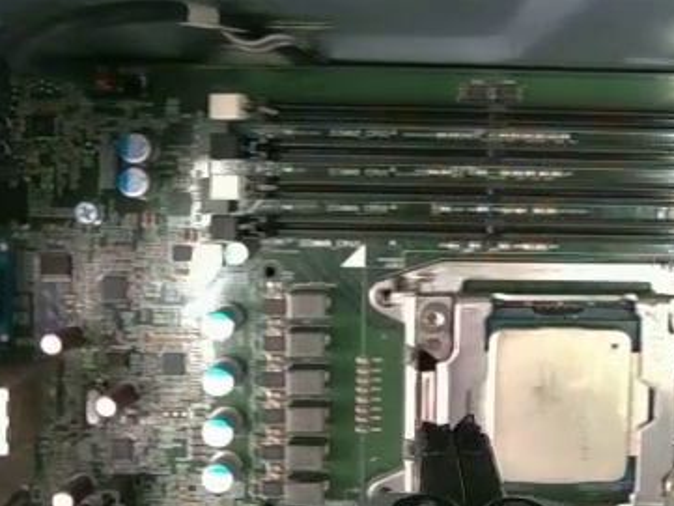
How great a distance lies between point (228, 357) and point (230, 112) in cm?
6.9

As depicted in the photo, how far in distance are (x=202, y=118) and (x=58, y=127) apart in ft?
0.13

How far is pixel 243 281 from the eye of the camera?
0.689 feet

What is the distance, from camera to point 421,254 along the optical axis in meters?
0.20

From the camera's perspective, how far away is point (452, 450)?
0.15 metres

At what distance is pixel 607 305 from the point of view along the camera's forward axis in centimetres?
20.0

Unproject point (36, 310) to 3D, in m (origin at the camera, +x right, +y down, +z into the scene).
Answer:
(-0.083, 0.016, 0.215)

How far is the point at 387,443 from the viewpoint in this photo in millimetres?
211

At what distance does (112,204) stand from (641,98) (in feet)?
0.49

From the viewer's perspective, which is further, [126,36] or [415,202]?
[415,202]

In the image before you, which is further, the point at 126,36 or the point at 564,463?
the point at 564,463

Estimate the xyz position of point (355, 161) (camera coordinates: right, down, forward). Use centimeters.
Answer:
(0.5, -2.5, 20.3)

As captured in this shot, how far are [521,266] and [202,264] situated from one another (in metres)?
0.09

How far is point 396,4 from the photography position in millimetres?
146

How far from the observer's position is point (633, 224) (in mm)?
198

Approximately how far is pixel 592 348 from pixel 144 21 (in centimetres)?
13.8

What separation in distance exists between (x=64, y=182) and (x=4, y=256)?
1.02 inches

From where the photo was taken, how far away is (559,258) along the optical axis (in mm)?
201

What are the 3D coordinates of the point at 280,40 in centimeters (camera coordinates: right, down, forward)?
(-1.4, -5.3, 18.2)

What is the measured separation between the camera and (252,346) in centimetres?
21.2
